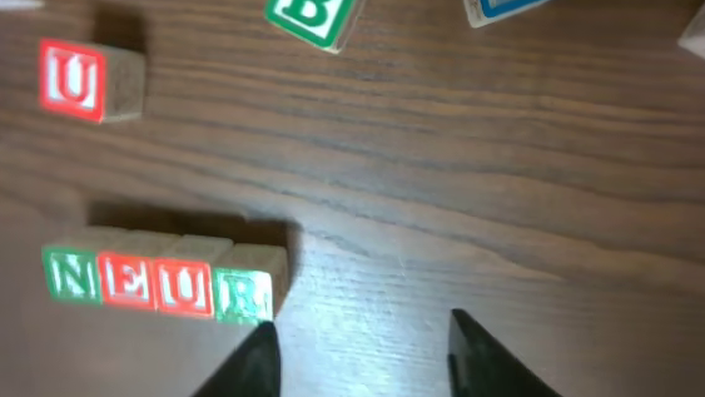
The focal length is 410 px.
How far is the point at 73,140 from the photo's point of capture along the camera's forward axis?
218mm

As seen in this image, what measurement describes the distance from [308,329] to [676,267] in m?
0.193

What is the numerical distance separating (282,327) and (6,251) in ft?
0.576

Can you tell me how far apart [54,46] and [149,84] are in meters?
0.041

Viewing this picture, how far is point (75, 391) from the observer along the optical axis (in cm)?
27.2

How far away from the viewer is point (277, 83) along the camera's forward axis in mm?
196

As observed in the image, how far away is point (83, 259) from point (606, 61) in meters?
0.265

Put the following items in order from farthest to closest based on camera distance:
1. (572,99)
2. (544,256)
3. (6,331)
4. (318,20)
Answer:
1. (6,331)
2. (544,256)
3. (572,99)
4. (318,20)

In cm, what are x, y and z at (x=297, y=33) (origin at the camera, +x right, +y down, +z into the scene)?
(-2.2, -6.5, 16.0)

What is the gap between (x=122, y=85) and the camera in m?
0.187

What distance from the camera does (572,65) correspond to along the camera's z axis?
0.178 m

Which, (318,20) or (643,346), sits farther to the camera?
(643,346)

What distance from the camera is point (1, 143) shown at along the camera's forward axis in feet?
0.735

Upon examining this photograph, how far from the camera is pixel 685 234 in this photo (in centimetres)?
19.3

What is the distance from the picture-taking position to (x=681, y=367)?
213 millimetres

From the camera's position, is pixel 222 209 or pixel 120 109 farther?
pixel 222 209

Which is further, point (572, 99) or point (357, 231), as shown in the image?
point (357, 231)

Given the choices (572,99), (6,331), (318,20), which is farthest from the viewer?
(6,331)

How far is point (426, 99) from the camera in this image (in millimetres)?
190

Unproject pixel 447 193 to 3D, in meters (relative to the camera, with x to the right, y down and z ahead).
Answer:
(0.047, -0.002, 0.202)

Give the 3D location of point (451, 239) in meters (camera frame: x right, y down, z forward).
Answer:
(0.051, 0.021, 0.208)

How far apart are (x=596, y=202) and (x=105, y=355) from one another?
0.301 metres
